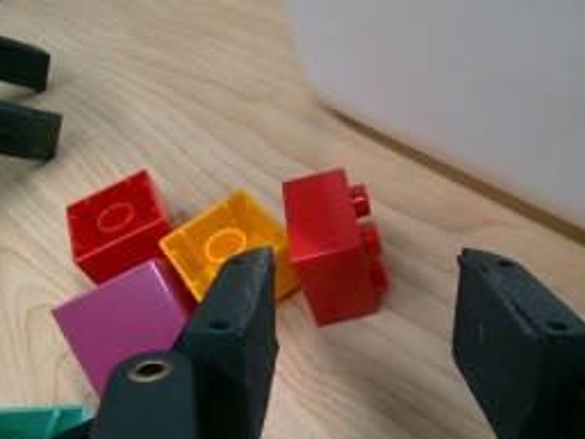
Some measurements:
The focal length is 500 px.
### How broad is the dark red block located at 333,244 in centimetres? Number only.
2.4

### What is the real-world size of the dark red block located at 333,244 at its longest in centimetres? Number only.
4.3

### Need to know the nearer one: the dark red block located at 333,244 or the orange block located at 226,242.
dark red block

### Where along the depth axis is the magenta block located at 130,319, counting from the camera in centimetres? Number only.
13.4

